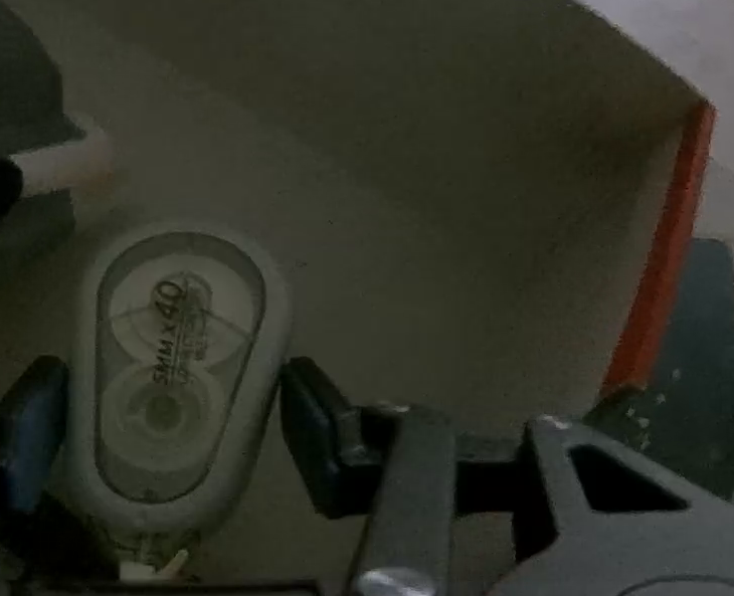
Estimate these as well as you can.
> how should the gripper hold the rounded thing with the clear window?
gently, by its two sides
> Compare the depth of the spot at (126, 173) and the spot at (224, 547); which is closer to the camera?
the spot at (224, 547)
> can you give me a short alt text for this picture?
a robot gripper with its dark fingers on either side of a white correction tape dispenser in dim light.
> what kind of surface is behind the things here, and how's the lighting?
it's a plain, dull greyish-brown surface in dim light.
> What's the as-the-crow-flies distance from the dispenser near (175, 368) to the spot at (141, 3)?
16.7 centimeters
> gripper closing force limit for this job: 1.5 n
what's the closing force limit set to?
1.5 n
